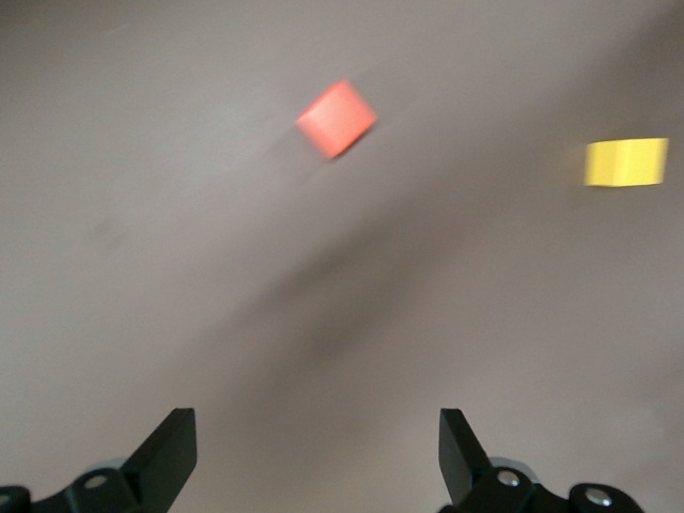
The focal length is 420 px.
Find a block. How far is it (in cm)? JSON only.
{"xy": [625, 162], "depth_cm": 44.2}
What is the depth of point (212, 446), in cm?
47.7
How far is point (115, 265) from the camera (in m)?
0.421
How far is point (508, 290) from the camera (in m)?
0.500
